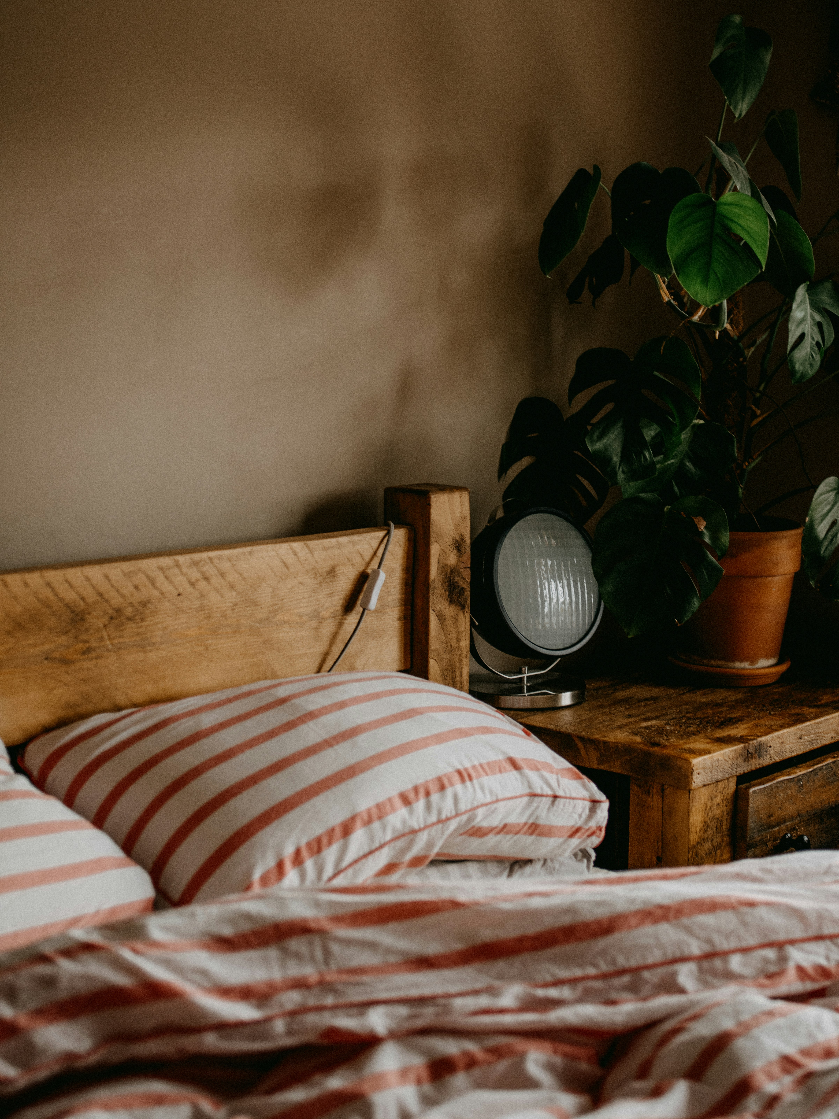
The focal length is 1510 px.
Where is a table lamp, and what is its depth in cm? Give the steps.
Pixel: (533, 605)
Opposite edges: (528, 708), (535, 509)
Size in pixels = √((535 − 528)² + (708 − 509)²) = 199 px
True size ≈ 27.5 cm
Depth = focal length × true size / size in pixels = 1510 × 27.5 / 199 = 208.7 cm
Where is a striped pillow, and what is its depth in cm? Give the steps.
Pixel: (314, 785)
Opposite edges: (28, 771), (596, 789)
Size in pixels = √((596 − 28)² + (789 − 771)²) = 568 px
True size ≈ 61.6 cm
Depth = focal length × true size / size in pixels = 1510 × 61.6 / 568 = 163.8 cm
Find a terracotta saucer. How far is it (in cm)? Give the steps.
Pixel: (734, 674)
Opposite edges: (670, 663), (781, 676)
Size in pixels = √((781 − 670)² + (676 − 663)²) = 112 px
True size ≈ 16.4 cm
Depth = focal length × true size / size in pixels = 1510 × 16.4 / 112 = 221.1 cm
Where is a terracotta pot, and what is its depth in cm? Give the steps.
Pixel: (746, 602)
Opposite edges: (713, 666), (789, 521)
Size in pixels = √((789 − 713)² + (666 − 521)²) = 164 px
True size ≈ 23.7 cm
Depth = focal length × true size / size in pixels = 1510 × 23.7 / 164 = 218.2 cm
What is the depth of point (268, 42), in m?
1.922
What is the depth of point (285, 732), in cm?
165.1
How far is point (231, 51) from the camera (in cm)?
188.8
